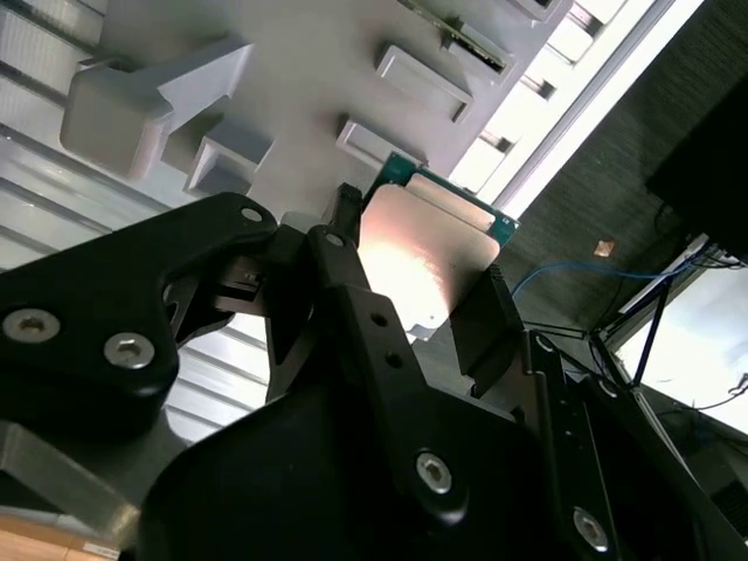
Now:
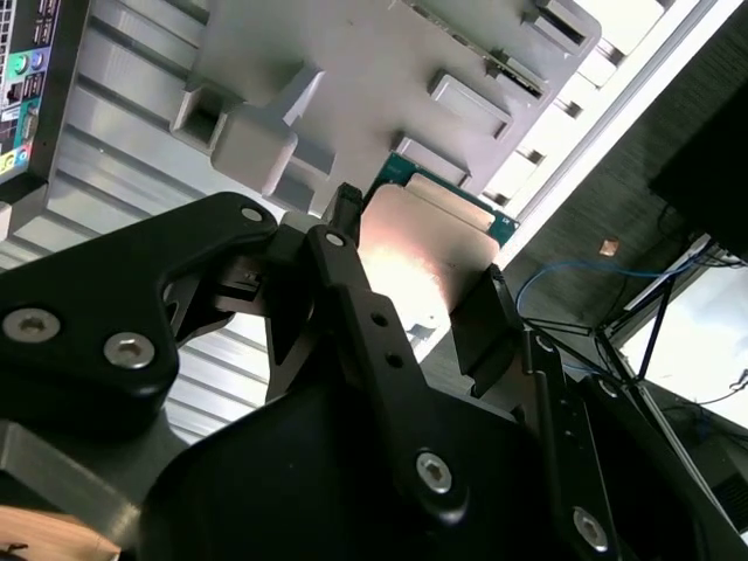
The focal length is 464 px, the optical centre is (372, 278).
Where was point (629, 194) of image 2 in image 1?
[625, 193]
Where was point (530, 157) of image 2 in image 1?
[497, 144]
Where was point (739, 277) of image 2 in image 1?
[738, 278]
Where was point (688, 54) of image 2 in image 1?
[677, 23]
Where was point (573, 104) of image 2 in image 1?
[545, 83]
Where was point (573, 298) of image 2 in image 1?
[567, 300]
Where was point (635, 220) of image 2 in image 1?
[631, 219]
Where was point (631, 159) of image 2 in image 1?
[626, 156]
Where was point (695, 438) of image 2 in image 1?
[694, 444]
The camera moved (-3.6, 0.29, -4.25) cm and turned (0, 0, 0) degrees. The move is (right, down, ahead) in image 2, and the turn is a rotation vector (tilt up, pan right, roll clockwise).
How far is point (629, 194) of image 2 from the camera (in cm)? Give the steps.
In image 1: (625, 193)
Lens distortion: small
Corrected for the turn = (625, 193) rotated by (0, 0, 0) degrees = (625, 193)
Parallax in x = 625 - 629 = -4 px, too small to triangulate
Depth by eye ≈ 124.3 cm
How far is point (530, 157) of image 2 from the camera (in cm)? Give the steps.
In image 1: (497, 144)
Lens distortion: small
Corrected for the turn = (497, 144) rotated by (0, 0, 0) degrees = (497, 144)
Parallax in x = 497 - 530 = -33 px
Pixels from centre = 497 - 372 = 125 px
Depth = (focal length · move right - pixels from centre · move ahead) / parallax = (464 · (-3.6) - 125 · (-4.25)) / (-33) = (-1670.4 - (-531.25)) / (-33) = -1139.15 / (-33) = 34.5 cm
